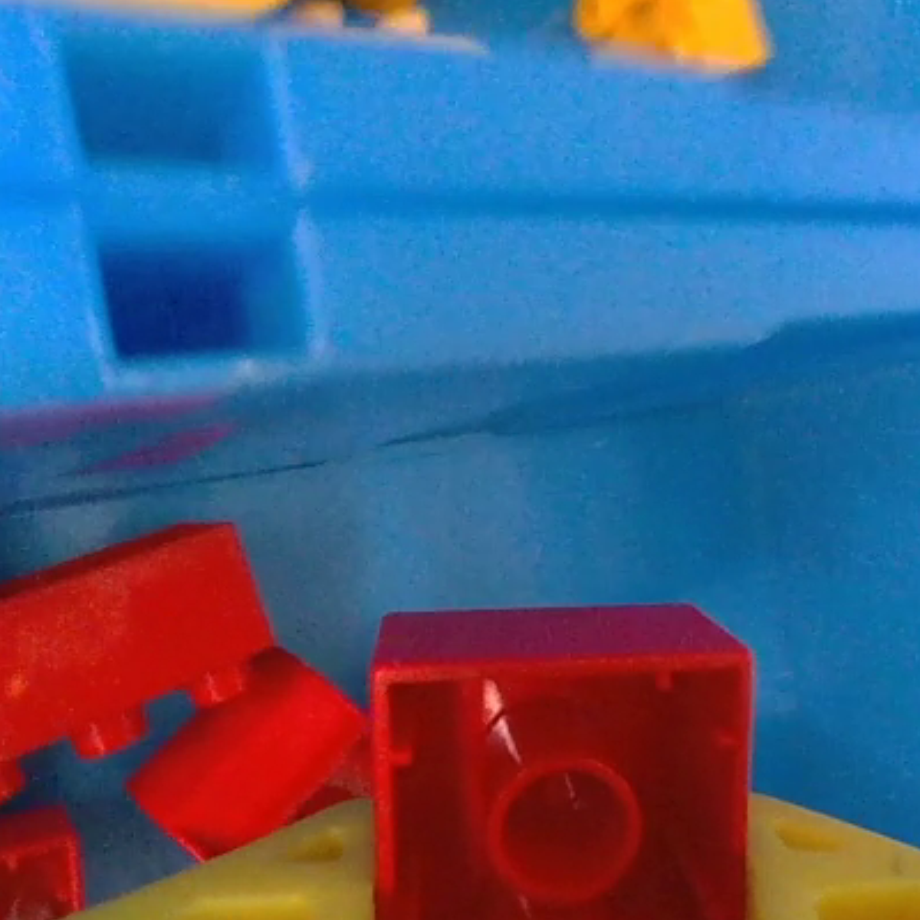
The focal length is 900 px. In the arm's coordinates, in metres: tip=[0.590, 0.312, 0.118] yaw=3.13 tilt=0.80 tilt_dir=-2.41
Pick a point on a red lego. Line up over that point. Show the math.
Red lego: at (562, 748)
Spot straight below the gripper: (322, 754)
Offset right in the picture ≈ -0.012 m, ignoring height (the point only appears right of the landing spot because of the viewpoint)
Offset up in the picture ≈ 0.014 m
Picture right, in the arm's axes = (cos(yaw), sin(yaw)) = (cos(3.13), sin(3.13)) = (-1.000, 0.012)
Picture up, in the arm's axes = (-sin(yaw), cos(yaw)) = (-0.012, -1.000)
Move = offset right · picture right + offset up · picture up = -0.012 · (-1.000, 0.012) + 0.014 · (-0.012, -1.000) = (0.012, -0.014) m
New position = tip + move = (0.590, 0.312) + (0.012, -0.014) = (0.602, 0.298) m
Length of the move = √(0.012² + (-0.014)²) = 0.018 m
Lined up already (within 0.02 m)? 0.018 < 0.02, so yes
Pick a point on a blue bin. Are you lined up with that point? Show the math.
Blue bin: at (394, 311)
Spot straight below the gripper: (322, 754)
Offset right in the picture ≈ -0.032 m, ignoring height (the point only appears right of the landing spot because of the viewpoint)
Offset up in the picture ≈ 0.046 m
Picture right, in the arm's axes = (cos(yaw), sin(yaw)) = (cos(3.13), sin(3.13)) = (-1.000, 0.012)
Picture up, in the arm's axes = (-sin(yaw), cos(yaw)) = (-0.012, -1.000)
Move = offset right · picture right + offset up · picture up = -0.032 · (-1.000, 0.012) + 0.046 · (-0.012, -1.000) = (0.031, -0.046) m
New position = tip + move = (0.590, 0.312) + (0.031, -0.046) = (0.621, 0.266) m
Length of the move = √(0.031² + (-0.046)²) = 0.055 m
Lined up (within 0.02 m)? 0.055 ≥ 0.02, so no
